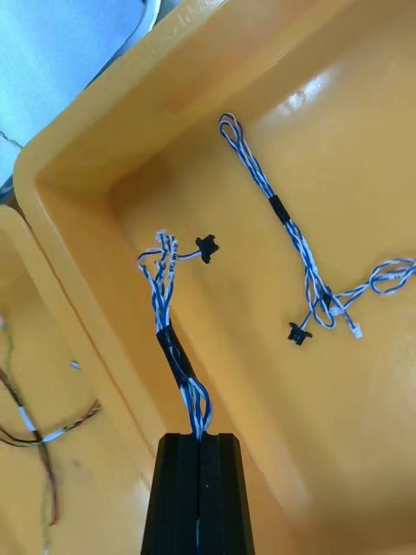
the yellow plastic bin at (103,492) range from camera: 0.282 m
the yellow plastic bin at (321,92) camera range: 0.195 m
